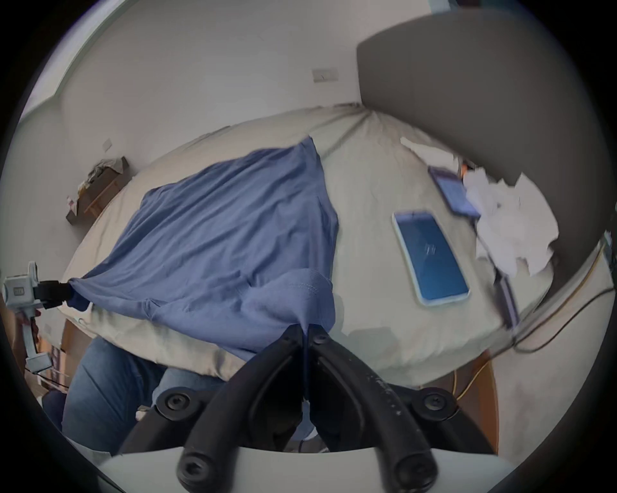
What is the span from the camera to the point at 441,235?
213 millimetres

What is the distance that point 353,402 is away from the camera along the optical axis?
0.151 ft

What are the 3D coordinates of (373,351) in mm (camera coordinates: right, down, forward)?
(61, 99, 148)

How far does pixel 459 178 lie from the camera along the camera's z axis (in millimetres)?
310

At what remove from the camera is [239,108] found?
41.51 inches

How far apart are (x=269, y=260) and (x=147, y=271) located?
247mm

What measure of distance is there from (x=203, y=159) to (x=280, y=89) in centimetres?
89.7

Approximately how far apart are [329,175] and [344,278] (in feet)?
0.77

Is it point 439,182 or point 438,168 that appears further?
point 438,168

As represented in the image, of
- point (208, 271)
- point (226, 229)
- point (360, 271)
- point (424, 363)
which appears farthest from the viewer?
point (226, 229)

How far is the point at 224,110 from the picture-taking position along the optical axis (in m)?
1.05

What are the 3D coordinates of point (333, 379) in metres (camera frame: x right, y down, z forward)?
(0.010, 0.053, 0.060)

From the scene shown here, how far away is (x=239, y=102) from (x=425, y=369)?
1.63 metres

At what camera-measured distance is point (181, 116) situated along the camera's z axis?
99.6 centimetres

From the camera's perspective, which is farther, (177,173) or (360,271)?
(177,173)

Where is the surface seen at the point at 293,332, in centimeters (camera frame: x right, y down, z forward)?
(-0.8, 4.7, 9.3)

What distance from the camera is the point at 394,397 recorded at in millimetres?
43

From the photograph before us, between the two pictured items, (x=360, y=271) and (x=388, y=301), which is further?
(x=360, y=271)

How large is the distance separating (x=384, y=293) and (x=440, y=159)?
428mm

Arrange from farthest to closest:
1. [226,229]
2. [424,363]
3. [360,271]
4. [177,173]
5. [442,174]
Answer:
1. [177,173]
2. [442,174]
3. [226,229]
4. [360,271]
5. [424,363]

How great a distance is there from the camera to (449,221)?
234 millimetres

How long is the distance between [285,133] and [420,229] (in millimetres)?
655

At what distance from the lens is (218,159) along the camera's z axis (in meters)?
0.56
